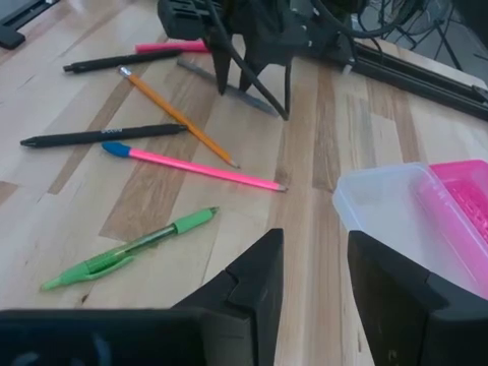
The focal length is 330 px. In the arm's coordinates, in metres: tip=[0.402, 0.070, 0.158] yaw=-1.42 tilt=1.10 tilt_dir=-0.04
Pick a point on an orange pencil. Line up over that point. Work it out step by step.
Orange pencil: pixel (178, 117)
Going straight down, the gripper lands at: (218, 360)
Offset right in the picture ≈ -0.076 m
Offset up in the picture ≈ 0.235 m
Picture right, in the arm's axes = (cos(yaw), sin(yaw)) = (cos(-1.42), sin(-1.42)) = (0.150, -0.989)
Picture up, in the arm's axes = (-sin(yaw), cos(yaw)) = (0.989, 0.150)
Move = offset right × picture right + offset up × picture up = -0.076 × (0.150, -0.989) + 0.235 × (0.989, 0.150) = (0.221, 0.110) m
New position = tip + move = (0.402, 0.070) + (0.221, 0.110) = (0.623, 0.180) m
Length of the move = √(0.221² + 0.110²) = 0.247 m
Already lined up (within 0.02 m)? 0.247 ≥ 0.02, so no
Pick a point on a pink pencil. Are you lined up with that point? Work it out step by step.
Pink pencil: pixel (188, 166)
Going straight down, the gripper lands at: (218, 360)
Offset right in the picture ≈ -0.052 m
Offset up in the picture ≈ 0.169 m
Picture right, in the arm's axes = (cos(yaw), sin(yaw)) = (cos(-1.42), sin(-1.42)) = (0.150, -0.989)
Picture up, in the arm's axes = (-sin(yaw), cos(yaw)) = (0.989, 0.150)
Move = offset right × picture right + offset up × picture up = -0.052 × (0.150, -0.989) + 0.169 × (0.989, 0.150) = (0.159, 0.077) m
New position = tip + move = (0.402, 0.070) + (0.159, 0.077) = (0.561, 0.147) m
Length of the move = √(0.159² + 0.077²) = 0.177 m
Lined up (within 0.02 m)? 0.177 ≥ 0.02, so no
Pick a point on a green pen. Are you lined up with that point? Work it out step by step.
Green pen: pixel (127, 249)
Going straight down, the gripper lands at: (218, 360)
Offset right in the picture ≈ -0.081 m
Offset up in the picture ≈ 0.071 m
Picture right, in the arm's axes = (cos(yaw), sin(yaw)) = (cos(-1.42), sin(-1.42)) = (0.150, -0.989)
Picture up, in the arm's axes = (-sin(yaw), cos(yaw)) = (0.989, 0.150)
Move = offset right × picture right + offset up × picture up = -0.081 × (0.150, -0.989) + 0.071 × (0.989, 0.150) = (0.058, 0.091) m
New position = tip + move = (0.402, 0.070) + (0.058, 0.091) = (0.460, 0.161) m
Length of the move = √(0.058² + 0.091²) = 0.108 m
Lined up (within 0.02 m)? 0.108 ≥ 0.02, so no
